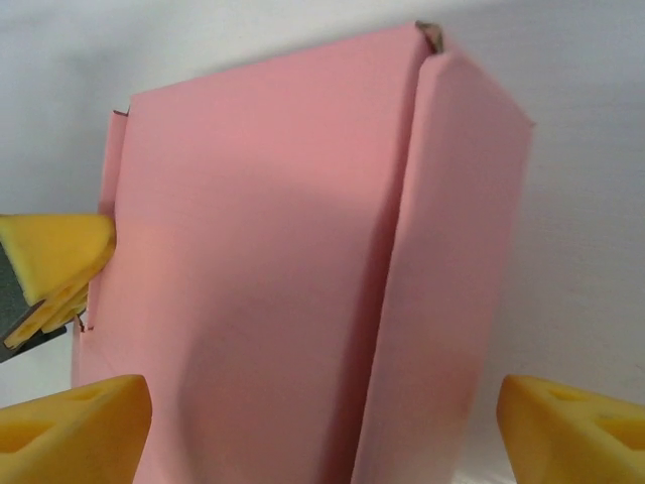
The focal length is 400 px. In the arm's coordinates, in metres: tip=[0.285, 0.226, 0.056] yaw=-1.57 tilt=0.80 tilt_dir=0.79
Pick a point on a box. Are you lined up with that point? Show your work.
Box: pixel (263, 273)
Going straight down, the gripper lands at: (328, 391)
Error right in the image: about -0.008 m
Error up in the image: about 0.028 m
Image right, in the arm's axes = (cos(yaw), sin(yaw)) = (cos(-1.57), sin(-1.57)) = (0.001, -1.000)
Image up, in the arm's axes = (-sin(yaw), cos(yaw)) = (1.000, 0.001)
Move = error right * image right + error up * image up = -0.008 * (0.001, -1.000) + 0.028 * (1.000, 0.001) = (0.028, 0.008) m
Target = tip + move = (0.285, 0.226) + (0.028, 0.008) = (0.313, 0.234) m
Distance to move = sqrt(0.028^2 + 0.008^2) = 0.029 m
Lined up (within 0.02 m)? 0.029 >= 0.02, so no
